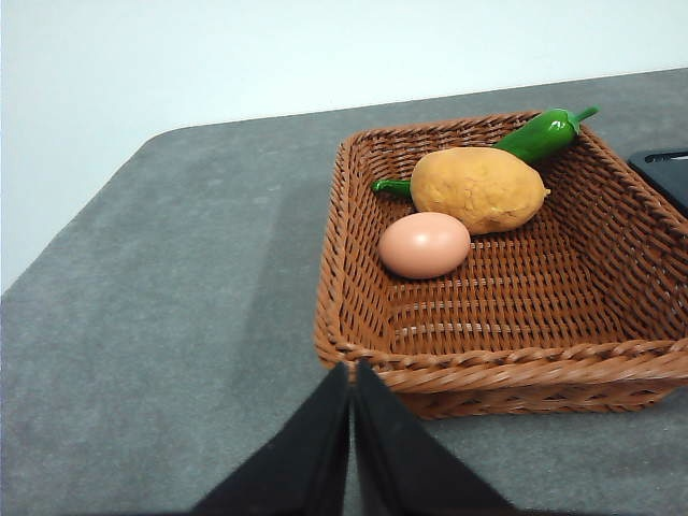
<question>Tell me the distance from the viewpoint to the green pepper located at (542,137). Answer in m.</question>
<answer>0.367 m</answer>
<question>How far do you reckon the egg located at (424,245) is from the orange lumpy fruit located at (477,189)? Answer in m.</question>
<answer>0.058 m</answer>
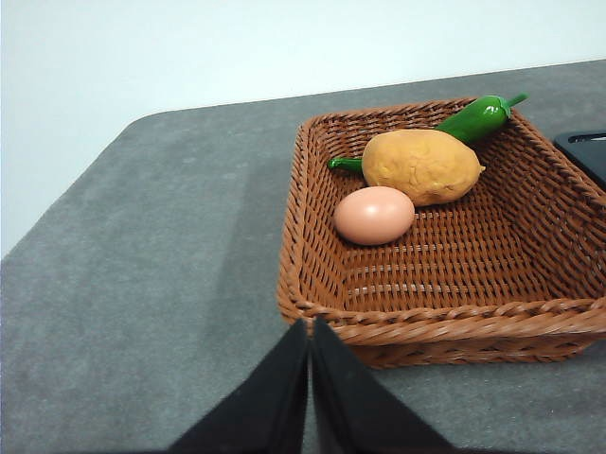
<question>Tell me the distance from the viewpoint to the pale egg located at (373,215). Answer in m.</question>
<answer>0.306 m</answer>
<question>How far do you reckon the pale egg located at (373,215) is from the wicker basket located at (313,274)? Answer in m.</question>
<answer>0.077 m</answer>
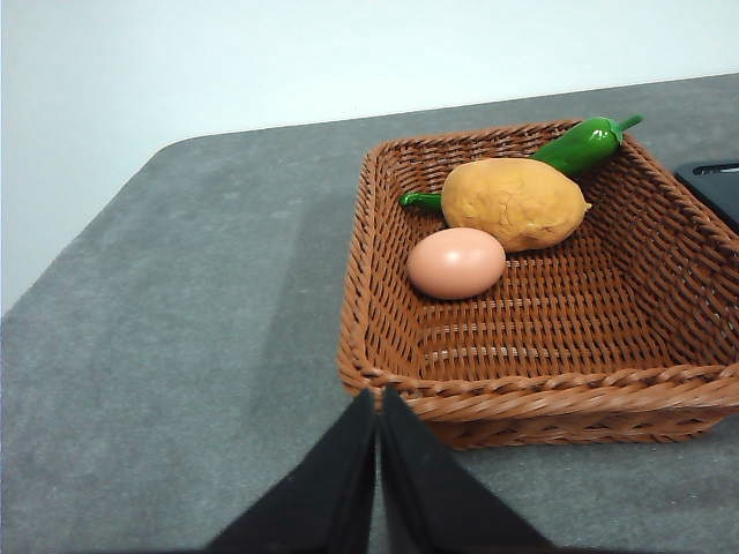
<question>Tell me the distance from the viewpoint to the egg located at (456,261). Answer in m.</question>
<answer>0.306 m</answer>
<question>How far do you reckon the orange-yellow lumpy fruit located at (514,204) is from the green pepper located at (576,146)? Answer in m.</question>
<answer>0.084 m</answer>
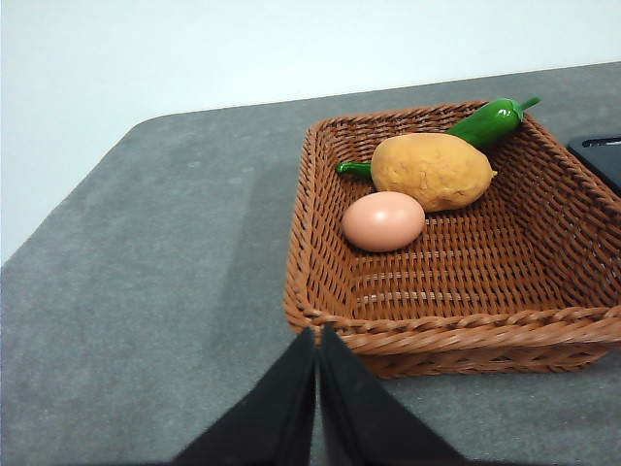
<question>Tell me the distance from the viewpoint to the orange lumpy fruit located at (432,171). Answer in m.</question>
<answer>0.326 m</answer>
<question>How far do you reckon the wicker basket located at (438,335) is from the pale egg located at (383,220)? Answer in m.</question>
<answer>0.126 m</answer>
